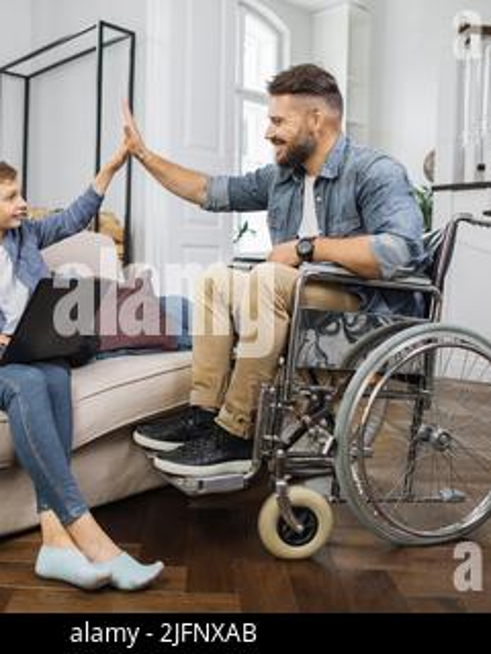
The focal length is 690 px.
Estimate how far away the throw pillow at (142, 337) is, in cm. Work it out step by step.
Edge pixels: (98, 345), (180, 346)
True span ≈ 22.5 cm
Span in the image = √((180 − 98)² + (346 − 345)²) = 82 px
Distance from the camera = focal length × true span / span in the image = 690 × 22.5 / 82 = 189.3 cm
